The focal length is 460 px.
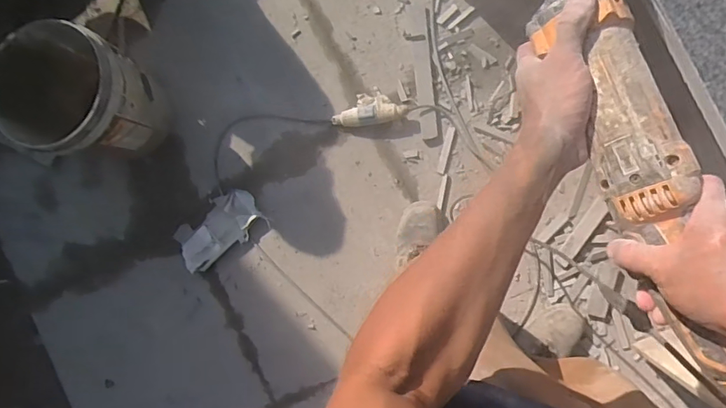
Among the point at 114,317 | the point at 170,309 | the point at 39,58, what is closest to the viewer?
the point at 39,58

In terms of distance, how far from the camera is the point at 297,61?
46.16 inches

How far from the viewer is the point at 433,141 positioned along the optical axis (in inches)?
45.51

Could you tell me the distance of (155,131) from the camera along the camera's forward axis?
107.4 cm

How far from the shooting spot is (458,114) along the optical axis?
114.6 centimetres

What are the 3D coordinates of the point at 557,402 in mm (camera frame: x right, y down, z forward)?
(196, 201, 470)

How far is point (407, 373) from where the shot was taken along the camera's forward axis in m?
0.310

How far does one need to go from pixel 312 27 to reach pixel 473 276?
3.259 ft

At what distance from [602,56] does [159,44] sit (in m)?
1.135

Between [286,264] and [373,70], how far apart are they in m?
0.543

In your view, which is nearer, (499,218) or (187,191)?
(499,218)

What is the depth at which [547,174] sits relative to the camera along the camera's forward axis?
36.0 centimetres

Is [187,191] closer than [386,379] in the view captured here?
No

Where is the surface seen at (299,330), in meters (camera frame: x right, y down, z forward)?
(-0.168, 0.335, 1.208)

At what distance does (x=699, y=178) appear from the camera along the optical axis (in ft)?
1.151

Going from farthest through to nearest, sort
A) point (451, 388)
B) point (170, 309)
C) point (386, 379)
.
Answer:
point (170, 309) → point (451, 388) → point (386, 379)

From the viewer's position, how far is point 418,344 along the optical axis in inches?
12.39

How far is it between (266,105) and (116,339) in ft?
2.328

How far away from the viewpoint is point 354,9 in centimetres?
115.7

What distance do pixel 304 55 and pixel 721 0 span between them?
3.013 feet

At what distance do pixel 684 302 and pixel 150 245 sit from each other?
3.814ft

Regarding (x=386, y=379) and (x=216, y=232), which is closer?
(x=386, y=379)

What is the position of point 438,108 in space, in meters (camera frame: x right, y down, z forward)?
(0.186, -0.236, 1.146)
